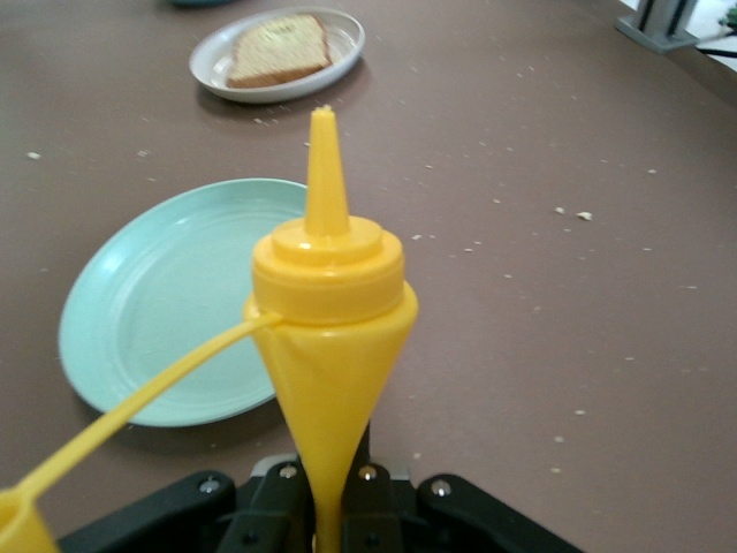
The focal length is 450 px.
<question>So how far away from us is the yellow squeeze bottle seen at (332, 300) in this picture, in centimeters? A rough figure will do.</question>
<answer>10cm</answer>
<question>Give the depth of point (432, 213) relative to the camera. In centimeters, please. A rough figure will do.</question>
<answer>34cm</answer>
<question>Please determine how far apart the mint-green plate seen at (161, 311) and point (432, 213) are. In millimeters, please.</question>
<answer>208mm</answer>
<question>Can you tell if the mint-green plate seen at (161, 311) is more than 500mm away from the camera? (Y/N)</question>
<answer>N</answer>
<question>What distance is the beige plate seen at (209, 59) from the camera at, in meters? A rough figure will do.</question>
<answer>0.51m</answer>
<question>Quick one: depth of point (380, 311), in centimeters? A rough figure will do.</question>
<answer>10cm</answer>
